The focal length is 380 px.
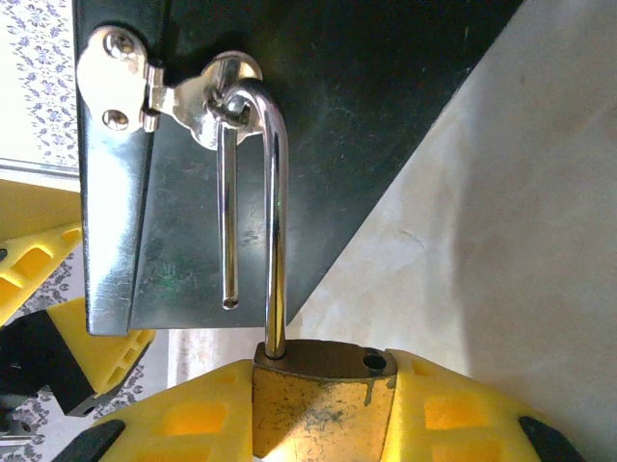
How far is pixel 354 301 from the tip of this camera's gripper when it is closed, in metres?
0.046

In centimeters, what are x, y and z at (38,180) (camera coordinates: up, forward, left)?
(10.2, 70.1, 50.6)

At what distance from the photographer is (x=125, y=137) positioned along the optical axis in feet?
0.318

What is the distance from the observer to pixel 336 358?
0.087m

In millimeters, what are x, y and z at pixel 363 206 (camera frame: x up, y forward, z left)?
(10, 130, -19)

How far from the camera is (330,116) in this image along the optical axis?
10.3 cm

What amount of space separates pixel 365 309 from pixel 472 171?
0.190 ft

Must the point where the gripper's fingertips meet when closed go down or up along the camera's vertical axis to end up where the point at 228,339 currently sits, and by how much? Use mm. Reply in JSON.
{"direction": "down", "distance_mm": 45}

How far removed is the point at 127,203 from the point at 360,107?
0.074 metres

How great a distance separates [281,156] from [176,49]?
0.115ft

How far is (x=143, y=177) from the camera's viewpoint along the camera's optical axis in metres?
0.108

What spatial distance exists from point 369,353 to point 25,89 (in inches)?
26.87

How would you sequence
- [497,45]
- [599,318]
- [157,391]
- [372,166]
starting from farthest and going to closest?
[157,391], [372,166], [497,45], [599,318]

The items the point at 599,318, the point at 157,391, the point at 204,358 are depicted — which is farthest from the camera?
the point at 157,391

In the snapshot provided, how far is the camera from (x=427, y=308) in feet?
0.334

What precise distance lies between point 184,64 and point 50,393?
0.662ft

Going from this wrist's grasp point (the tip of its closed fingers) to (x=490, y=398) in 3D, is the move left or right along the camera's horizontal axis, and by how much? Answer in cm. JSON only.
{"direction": "right", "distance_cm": 3.4}

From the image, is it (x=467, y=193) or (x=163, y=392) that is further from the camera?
(x=467, y=193)

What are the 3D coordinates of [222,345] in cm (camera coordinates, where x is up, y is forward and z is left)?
(-8.8, 30.4, 6.9)

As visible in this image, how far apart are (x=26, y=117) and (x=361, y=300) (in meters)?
0.701

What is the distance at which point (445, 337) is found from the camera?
0.312 feet

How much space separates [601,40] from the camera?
0.068 metres

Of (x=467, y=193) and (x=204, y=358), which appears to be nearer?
(x=467, y=193)

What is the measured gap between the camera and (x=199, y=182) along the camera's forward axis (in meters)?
0.112

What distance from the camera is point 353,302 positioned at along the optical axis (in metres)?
0.135

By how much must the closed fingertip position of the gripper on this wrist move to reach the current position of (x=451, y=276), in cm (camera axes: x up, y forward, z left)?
(2.5, 0.2, -3.5)

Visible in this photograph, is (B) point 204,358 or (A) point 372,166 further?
(B) point 204,358
